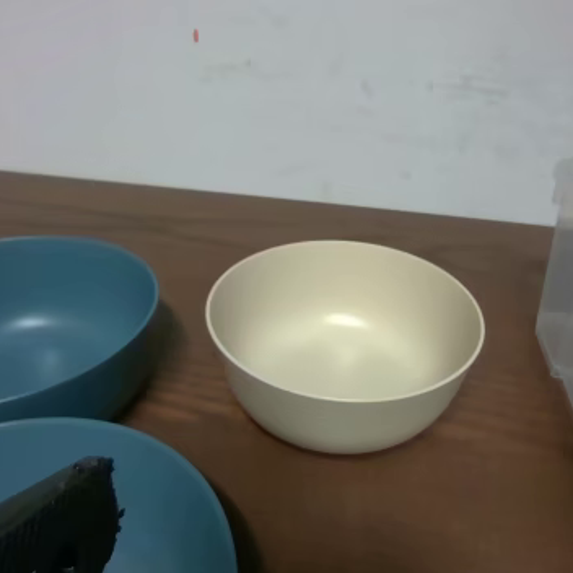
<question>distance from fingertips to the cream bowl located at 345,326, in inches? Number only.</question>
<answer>11.6</answer>
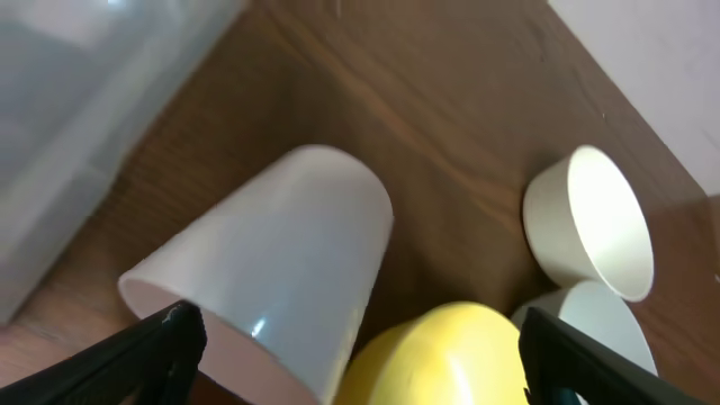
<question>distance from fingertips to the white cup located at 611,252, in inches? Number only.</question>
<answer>12.1</answer>
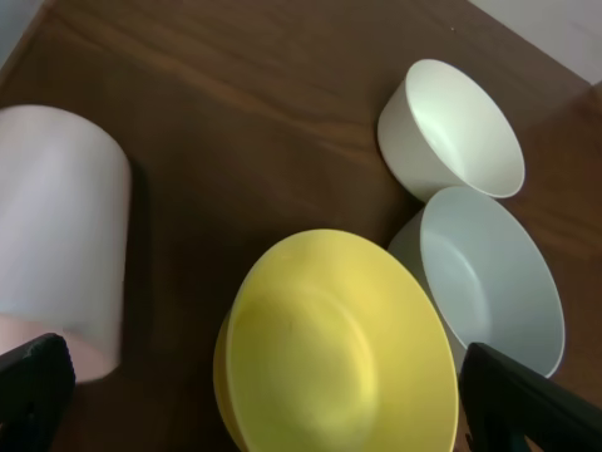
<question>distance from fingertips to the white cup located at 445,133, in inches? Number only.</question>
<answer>12.7</answer>
